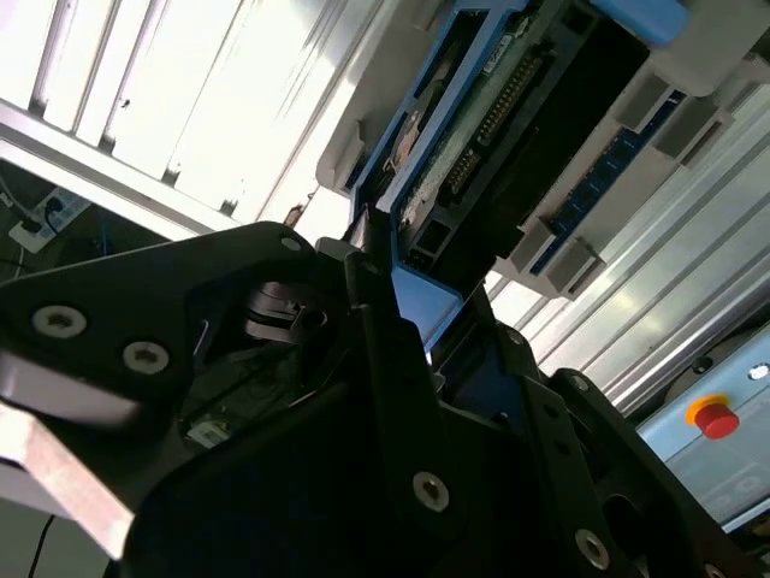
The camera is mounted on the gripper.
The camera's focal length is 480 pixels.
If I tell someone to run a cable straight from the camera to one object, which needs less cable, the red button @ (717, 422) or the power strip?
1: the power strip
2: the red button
2
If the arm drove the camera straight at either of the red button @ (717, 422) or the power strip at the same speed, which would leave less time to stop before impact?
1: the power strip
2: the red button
2
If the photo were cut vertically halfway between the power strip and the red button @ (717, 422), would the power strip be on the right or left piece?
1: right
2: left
2
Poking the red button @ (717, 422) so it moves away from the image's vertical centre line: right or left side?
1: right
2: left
2
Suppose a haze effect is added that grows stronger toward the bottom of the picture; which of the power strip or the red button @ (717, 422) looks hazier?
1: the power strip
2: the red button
2
